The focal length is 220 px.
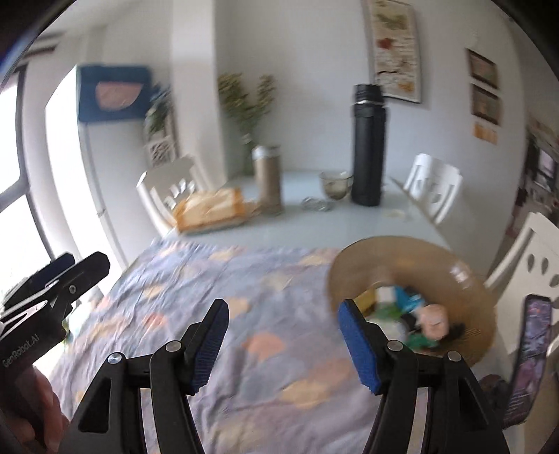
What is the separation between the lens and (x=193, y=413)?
0.183m

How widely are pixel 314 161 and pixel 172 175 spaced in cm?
67.6

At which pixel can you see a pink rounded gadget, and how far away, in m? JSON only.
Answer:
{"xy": [433, 320], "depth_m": 0.217}

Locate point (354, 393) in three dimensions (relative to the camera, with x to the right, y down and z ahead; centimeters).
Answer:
(8.6, 17.2, 20.2)

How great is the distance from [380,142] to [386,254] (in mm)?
360

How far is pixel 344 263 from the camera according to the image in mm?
316

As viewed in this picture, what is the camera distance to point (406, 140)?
2.816ft

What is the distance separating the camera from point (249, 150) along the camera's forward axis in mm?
972

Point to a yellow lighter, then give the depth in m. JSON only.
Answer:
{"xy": [367, 299], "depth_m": 0.301}

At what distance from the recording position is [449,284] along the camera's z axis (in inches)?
10.76

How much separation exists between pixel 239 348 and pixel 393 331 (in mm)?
202

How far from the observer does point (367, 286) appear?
32.7 cm

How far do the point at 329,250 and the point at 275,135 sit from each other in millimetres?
771

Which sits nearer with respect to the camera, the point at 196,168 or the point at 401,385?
the point at 401,385

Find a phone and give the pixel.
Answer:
[531,349]

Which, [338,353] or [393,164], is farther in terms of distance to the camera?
[393,164]

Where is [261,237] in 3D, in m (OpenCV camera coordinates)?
(-0.048, -0.025, 0.509)

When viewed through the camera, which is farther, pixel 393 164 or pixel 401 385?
pixel 393 164

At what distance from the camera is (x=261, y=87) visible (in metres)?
0.798

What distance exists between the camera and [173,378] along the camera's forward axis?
0.055m
